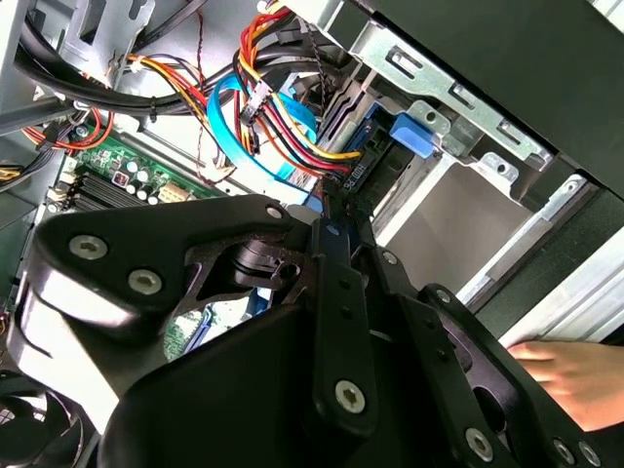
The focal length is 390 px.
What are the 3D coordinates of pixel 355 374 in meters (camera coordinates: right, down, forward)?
(0.008, 0.026, 0.070)

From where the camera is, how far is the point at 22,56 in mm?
173

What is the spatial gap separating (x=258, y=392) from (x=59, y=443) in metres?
0.35

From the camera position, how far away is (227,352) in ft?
0.23

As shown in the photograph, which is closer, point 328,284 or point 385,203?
point 328,284

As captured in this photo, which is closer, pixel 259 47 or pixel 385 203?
pixel 385 203

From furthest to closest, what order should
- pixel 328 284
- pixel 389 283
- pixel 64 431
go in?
pixel 64 431 → pixel 389 283 → pixel 328 284

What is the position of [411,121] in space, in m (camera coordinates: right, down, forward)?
(0.038, -0.042, 0.145)

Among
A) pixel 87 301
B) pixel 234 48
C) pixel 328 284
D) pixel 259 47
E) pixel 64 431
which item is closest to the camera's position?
pixel 87 301

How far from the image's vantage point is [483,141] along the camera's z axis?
15.1 centimetres

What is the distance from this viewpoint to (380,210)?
6.62 inches

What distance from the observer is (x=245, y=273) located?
0.371 ft

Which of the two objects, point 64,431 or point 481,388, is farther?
point 64,431

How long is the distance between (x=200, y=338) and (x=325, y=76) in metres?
0.27

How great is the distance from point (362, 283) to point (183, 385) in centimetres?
5.1

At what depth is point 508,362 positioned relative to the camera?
0.334 feet

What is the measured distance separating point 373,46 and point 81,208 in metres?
0.28

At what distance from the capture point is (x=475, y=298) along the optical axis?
16.6 centimetres

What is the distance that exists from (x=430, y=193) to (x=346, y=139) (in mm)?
154

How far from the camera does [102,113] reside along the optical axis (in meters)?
0.28

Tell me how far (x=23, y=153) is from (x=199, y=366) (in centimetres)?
33.0

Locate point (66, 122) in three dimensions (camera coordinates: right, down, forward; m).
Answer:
(-0.173, -0.078, 0.270)

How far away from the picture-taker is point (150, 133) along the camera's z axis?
0.30 meters
